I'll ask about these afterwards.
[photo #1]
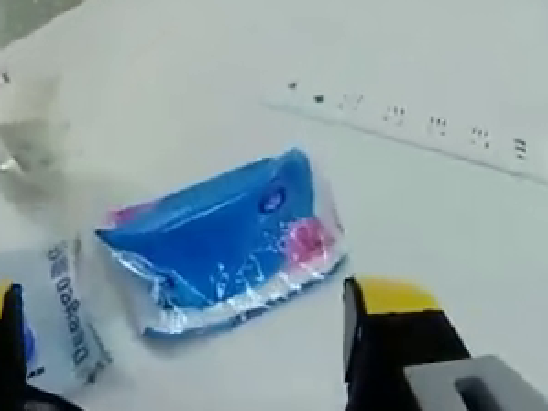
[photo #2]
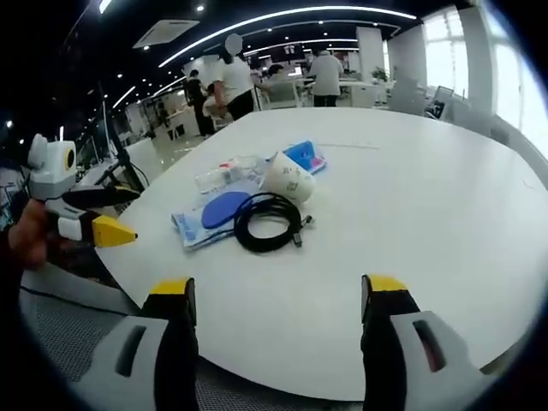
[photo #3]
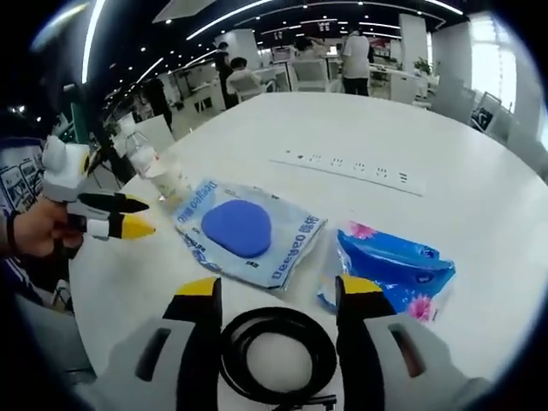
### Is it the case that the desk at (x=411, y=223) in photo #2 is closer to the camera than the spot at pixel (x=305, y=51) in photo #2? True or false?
true

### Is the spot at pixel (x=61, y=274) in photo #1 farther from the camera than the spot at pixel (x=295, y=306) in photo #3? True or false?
true

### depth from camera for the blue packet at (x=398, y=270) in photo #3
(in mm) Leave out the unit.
131

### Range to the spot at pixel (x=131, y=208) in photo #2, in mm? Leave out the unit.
446

